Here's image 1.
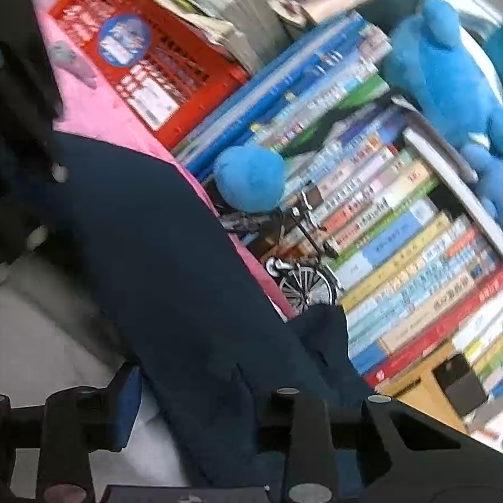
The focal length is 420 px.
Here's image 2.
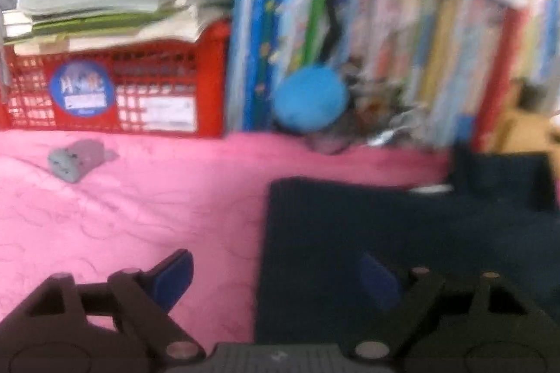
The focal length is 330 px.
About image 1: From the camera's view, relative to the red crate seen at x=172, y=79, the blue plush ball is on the right.
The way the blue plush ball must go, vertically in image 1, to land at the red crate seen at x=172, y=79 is up.
